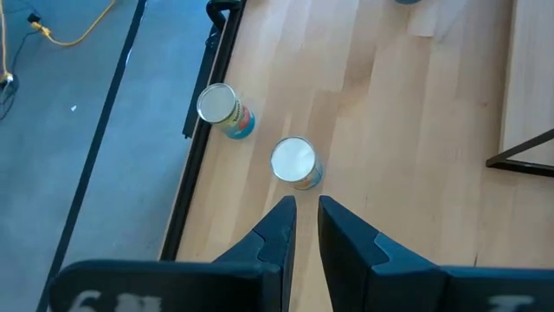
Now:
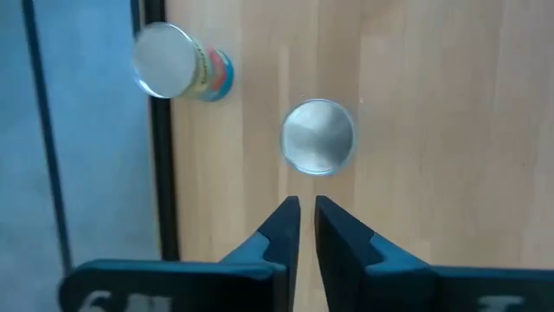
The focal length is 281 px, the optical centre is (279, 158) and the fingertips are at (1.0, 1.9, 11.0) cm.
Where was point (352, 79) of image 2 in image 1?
[328, 140]
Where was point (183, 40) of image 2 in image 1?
[231, 94]
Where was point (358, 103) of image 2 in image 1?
[329, 157]
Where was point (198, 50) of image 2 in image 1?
[237, 101]
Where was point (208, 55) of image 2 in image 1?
[242, 107]
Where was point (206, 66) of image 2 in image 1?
[239, 111]
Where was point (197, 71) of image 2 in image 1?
[234, 111]
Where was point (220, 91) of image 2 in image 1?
[242, 132]
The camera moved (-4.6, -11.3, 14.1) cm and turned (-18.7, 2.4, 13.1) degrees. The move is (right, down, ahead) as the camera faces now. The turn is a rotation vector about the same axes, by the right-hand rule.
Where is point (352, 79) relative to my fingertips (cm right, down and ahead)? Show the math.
In image 1: (328, 140)
Lens distortion: small
With the camera's turn undone = (328, 140) rotated by (18.7, -2.4, -13.1) degrees = (303, 33)
Parallax in x = 303 - 352 = -49 px
Pixels from centre = 303 - 279 = 24 px
Depth = (focal length * move right - pixels from centre * move ahead) / parallax = (281 * (-4.6) - 24 * 14.1) / (-49) = (-1292.6 - 338.4) / (-49) = -1631 / (-49) = 33.3 cm
Right of the camera = (x - centre x) * depth / focal length = (352 - 279) * 33.3 / 281 = 8.7 cm
Down from the camera = (y - centre y) * depth / focal length = (79 - 158) * 33.3 / 281 = -9.4 cm
Offset = (right, down, depth) - fingertips = (8.7, -9.4, 33.3) - (1.0, 1.9, 11.0) = (7.7, -11.3, 22.3) cm
If I closed now, would that point be between the fingertips? no
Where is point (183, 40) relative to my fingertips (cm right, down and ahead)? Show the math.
In image 1: (231, 94)
Lens distortion: small
With the camera's turn undone = (231, 94) rotated by (18.7, -2.4, -13.1) degrees = (185, 2)
Parallax in y = 2 - 40 = -38 px
Pixels from centre = 2 - 158 = -156 px
Depth = (focal length * move down - pixels from centre * move ahead) / parallax = (281 * (-11.3) - (-156) * 14.1) / (-38) = (-3175.3 - (-2199.6)) / (-38) = -975.7 / (-38) = 25.7 cm
Right of the camera ≈ -8.9 cm
Down from the camera ≈ -11.0 cm
Offset = (right, down, depth) - fingertips = (-8.9, -11.0, 25.7) - (1.0, 1.9, 11.0) = (-9.9, -12.9, 14.7) cm
If I closed now, would that point be between the fingertips? no
